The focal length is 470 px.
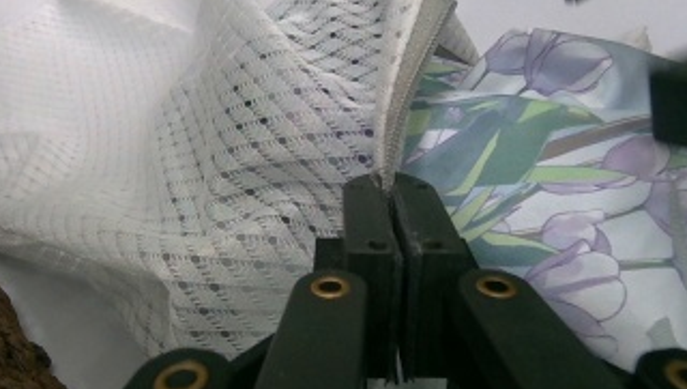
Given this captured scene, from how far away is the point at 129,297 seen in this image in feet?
0.511

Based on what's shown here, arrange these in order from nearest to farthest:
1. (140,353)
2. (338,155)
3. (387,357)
(387,357) < (338,155) < (140,353)

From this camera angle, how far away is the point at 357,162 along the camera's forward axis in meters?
0.119

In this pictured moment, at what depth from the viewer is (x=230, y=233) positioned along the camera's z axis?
13.3cm

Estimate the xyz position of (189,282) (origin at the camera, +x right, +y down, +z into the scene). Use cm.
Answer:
(-4.3, 2.5, 12.9)

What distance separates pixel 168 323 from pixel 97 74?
0.559 feet

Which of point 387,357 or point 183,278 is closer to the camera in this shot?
point 387,357

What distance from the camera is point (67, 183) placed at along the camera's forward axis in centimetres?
19.8

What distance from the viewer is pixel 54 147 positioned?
213 mm

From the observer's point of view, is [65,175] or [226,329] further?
[65,175]

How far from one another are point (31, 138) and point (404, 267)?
21.2 cm

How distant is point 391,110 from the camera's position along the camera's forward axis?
10.2 centimetres

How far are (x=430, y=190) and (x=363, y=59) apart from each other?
1.73 inches

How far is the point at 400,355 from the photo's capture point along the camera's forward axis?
8.2cm

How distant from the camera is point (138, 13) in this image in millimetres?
276

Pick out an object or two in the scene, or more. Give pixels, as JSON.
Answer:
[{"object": "mesh bag", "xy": [235, 132]}, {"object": "flowered cloth", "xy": [567, 196]}]

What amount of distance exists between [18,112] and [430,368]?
0.794ft

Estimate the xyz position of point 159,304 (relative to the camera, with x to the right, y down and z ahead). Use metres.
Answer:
(-0.056, 0.033, 0.140)
